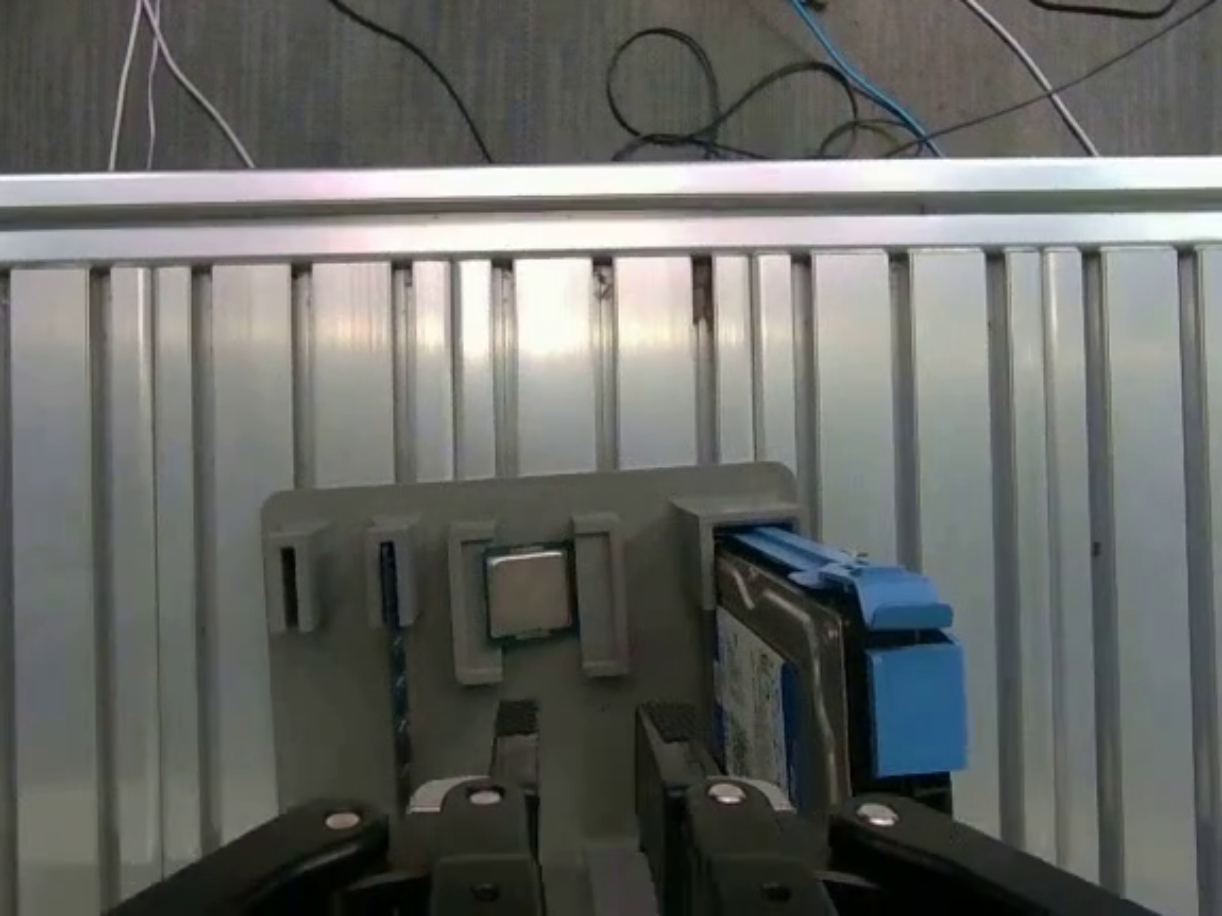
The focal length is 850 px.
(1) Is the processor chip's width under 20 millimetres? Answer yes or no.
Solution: No
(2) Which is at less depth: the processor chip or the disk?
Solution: The disk
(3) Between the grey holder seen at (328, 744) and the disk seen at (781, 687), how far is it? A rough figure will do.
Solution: 185 millimetres
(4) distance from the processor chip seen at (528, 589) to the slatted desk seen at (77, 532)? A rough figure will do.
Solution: 180 millimetres
